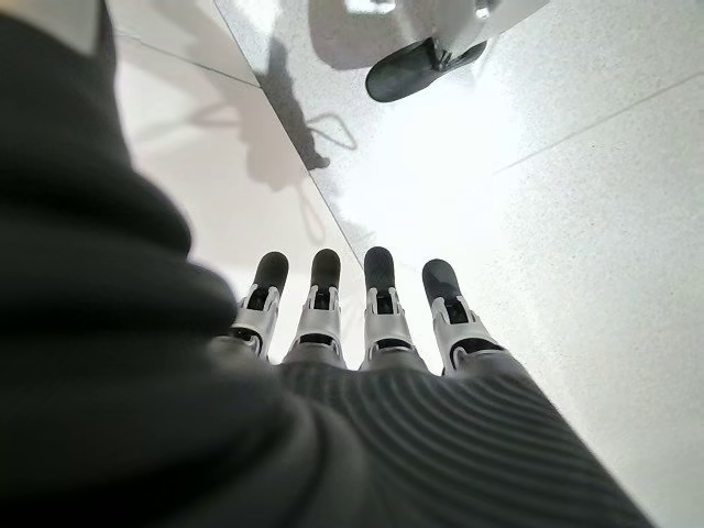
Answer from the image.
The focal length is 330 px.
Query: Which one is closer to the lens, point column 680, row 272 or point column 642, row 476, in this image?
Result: Point column 680, row 272, by the look of it.
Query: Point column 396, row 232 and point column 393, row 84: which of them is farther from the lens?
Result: I think point column 396, row 232.
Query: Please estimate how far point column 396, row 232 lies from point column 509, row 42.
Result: About 13.0 inches, straight-line.
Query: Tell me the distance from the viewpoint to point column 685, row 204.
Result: Its depth is about 20.2 inches.
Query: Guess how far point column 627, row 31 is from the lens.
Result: Roughly 17.7 inches.
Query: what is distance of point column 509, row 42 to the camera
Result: I'd say 19.0 inches.
